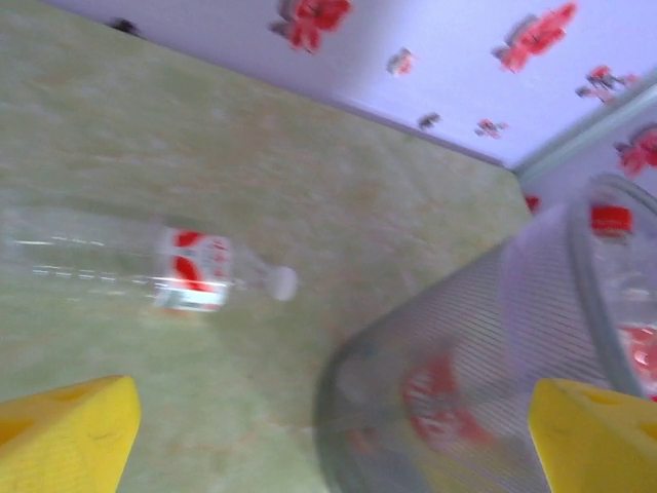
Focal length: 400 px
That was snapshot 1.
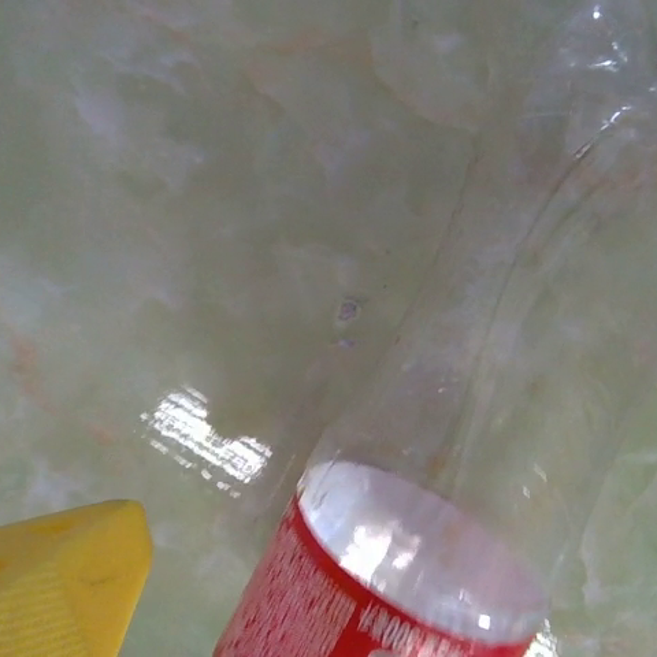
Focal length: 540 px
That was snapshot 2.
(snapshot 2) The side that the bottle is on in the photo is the right.
